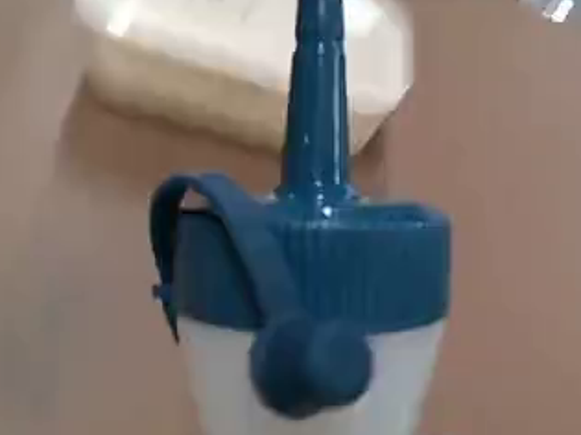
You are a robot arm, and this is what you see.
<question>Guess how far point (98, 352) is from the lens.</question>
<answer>About 34.5 cm</answer>
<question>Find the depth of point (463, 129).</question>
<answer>About 54.4 cm</answer>
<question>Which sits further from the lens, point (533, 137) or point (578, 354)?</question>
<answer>Point (533, 137)</answer>
